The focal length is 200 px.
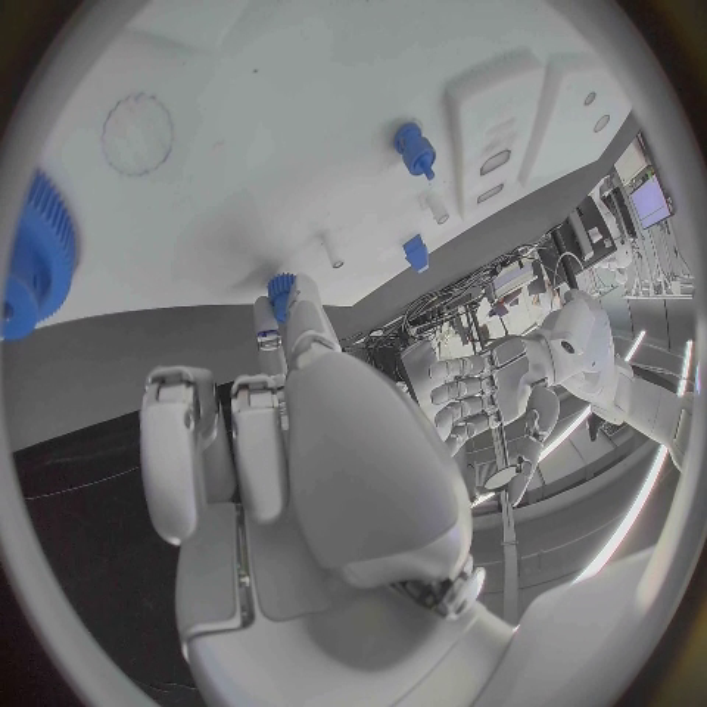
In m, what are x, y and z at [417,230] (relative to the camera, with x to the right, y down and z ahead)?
(0.062, -0.086, 0.155)

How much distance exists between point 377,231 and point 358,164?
0.207 feet

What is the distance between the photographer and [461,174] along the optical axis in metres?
0.090

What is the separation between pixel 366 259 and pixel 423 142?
109mm

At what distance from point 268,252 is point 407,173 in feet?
0.285

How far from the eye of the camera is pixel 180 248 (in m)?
0.067

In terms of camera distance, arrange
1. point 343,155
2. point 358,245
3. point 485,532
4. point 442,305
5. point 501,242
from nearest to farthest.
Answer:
point 343,155 < point 358,245 < point 501,242 < point 442,305 < point 485,532

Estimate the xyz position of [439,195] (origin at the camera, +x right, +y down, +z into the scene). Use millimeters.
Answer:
(66, -91, 116)

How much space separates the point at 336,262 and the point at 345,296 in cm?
12.3

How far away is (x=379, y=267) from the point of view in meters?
0.197

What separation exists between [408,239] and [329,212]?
3.78 inches

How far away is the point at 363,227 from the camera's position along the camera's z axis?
0.405 ft

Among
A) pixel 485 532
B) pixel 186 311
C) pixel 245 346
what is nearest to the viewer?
pixel 186 311

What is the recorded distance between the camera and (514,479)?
54.8 cm

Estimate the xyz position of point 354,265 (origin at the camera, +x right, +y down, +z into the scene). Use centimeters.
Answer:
(0.6, -6.2, 17.0)

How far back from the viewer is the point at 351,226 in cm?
11.8

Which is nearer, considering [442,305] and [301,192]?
[301,192]

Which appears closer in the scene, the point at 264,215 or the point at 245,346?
the point at 264,215

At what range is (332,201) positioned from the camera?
9.1 centimetres

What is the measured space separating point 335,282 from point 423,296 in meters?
0.384

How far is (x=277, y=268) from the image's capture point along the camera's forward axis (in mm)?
123

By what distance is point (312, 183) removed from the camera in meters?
0.076
